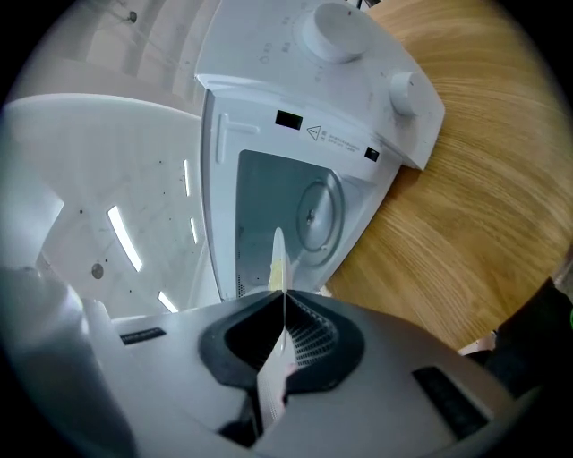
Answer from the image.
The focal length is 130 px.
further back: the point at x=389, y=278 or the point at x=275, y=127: point at x=389, y=278
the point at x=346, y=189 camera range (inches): 8.7
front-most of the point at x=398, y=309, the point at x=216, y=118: point at x=216, y=118
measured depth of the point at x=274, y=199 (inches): 16.2
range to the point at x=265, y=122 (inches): 3.7
